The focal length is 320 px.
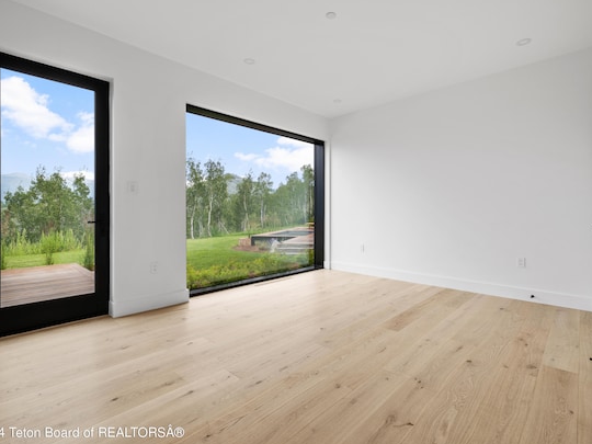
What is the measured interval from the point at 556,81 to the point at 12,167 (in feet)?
16.9

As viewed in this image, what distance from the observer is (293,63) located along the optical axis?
11.4ft

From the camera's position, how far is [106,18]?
279 cm

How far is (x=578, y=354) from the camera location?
7.06 feet

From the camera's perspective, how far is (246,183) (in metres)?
4.55

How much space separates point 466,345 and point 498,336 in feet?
1.29

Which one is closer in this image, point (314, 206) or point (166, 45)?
point (166, 45)

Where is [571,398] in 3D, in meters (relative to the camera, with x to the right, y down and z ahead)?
(1.51, 0.96, 1.66)

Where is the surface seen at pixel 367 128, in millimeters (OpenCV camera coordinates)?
(1123, -1448, 4889)

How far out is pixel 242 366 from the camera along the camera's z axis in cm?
212

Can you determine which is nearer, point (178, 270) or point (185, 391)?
point (185, 391)

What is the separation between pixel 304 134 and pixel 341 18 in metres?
2.42

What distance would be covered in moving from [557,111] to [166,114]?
13.5ft

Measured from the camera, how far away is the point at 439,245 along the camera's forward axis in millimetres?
4112

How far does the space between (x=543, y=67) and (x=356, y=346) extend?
11.5 feet

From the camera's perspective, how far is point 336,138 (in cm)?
534

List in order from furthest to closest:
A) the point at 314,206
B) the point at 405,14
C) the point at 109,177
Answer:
the point at 314,206 → the point at 109,177 → the point at 405,14

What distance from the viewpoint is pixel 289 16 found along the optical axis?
2658 millimetres

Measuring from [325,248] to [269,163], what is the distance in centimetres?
175

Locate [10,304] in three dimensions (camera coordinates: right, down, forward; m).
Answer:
(-2.31, 0.67, 2.75)

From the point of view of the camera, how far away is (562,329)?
2.60m

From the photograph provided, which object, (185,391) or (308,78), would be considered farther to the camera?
(308,78)

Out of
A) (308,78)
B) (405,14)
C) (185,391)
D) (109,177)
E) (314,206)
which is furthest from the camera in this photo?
(314,206)
